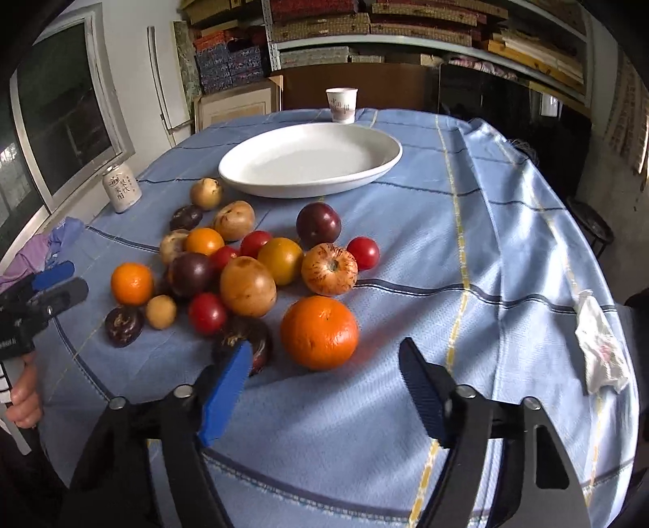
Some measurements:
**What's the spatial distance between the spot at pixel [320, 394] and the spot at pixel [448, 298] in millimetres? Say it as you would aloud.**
one hundred thirteen millimetres

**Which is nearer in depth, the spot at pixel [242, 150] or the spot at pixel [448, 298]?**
the spot at pixel [448, 298]

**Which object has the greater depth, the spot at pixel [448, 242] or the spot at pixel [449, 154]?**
the spot at pixel [449, 154]

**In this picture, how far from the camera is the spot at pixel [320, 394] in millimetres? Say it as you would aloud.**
one hundred thirty-three millimetres

